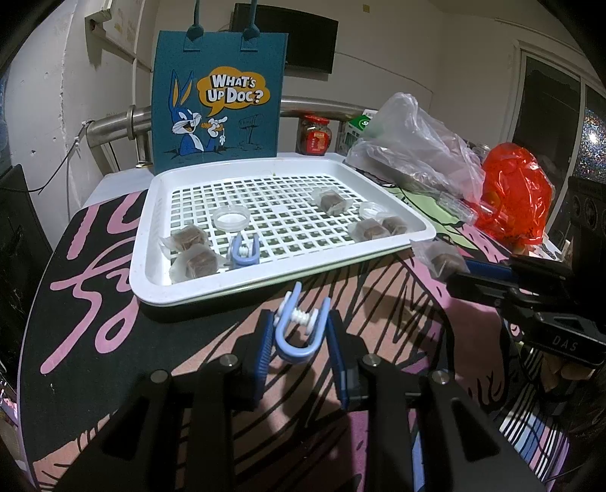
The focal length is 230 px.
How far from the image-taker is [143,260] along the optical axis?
0.496 feet

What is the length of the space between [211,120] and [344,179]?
28.1 centimetres

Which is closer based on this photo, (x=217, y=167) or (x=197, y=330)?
(x=197, y=330)

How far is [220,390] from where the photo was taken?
0.197 ft

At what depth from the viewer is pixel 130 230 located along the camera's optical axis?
9.14 inches

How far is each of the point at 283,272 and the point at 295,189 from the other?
0.204 meters

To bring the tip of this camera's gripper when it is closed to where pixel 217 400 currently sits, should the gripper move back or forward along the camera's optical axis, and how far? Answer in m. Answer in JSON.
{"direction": "back", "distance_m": 0.075}

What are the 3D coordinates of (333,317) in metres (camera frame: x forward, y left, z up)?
(0.111, -0.016, -0.031)

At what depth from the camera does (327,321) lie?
0.368 feet

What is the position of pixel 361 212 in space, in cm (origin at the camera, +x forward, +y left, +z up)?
(29.7, -8.0, 5.8)

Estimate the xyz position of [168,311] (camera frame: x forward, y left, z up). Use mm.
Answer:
(161, 106, -44)

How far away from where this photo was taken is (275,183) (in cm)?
34.2

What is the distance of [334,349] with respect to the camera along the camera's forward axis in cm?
9.0

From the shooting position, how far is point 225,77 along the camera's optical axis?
1.083 ft

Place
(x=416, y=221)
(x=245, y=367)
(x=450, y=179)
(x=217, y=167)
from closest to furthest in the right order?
1. (x=245, y=367)
2. (x=416, y=221)
3. (x=217, y=167)
4. (x=450, y=179)

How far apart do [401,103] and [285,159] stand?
266 mm

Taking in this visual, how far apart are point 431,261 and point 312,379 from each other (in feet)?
0.366

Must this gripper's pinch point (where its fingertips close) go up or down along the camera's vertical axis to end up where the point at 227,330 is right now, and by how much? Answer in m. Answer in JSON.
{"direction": "down", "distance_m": 0.020}

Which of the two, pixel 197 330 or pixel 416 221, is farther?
pixel 416 221

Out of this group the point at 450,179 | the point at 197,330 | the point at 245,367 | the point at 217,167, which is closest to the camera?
the point at 245,367

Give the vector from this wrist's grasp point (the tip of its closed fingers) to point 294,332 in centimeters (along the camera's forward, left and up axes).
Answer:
(3.5, 0.4, -2.2)

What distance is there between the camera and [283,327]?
0.109 metres

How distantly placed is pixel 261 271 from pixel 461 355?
185mm

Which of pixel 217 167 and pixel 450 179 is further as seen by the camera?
pixel 450 179

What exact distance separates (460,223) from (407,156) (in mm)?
183

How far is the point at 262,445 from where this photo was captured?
0.099 metres

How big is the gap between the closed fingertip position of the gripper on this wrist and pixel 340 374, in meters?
0.058
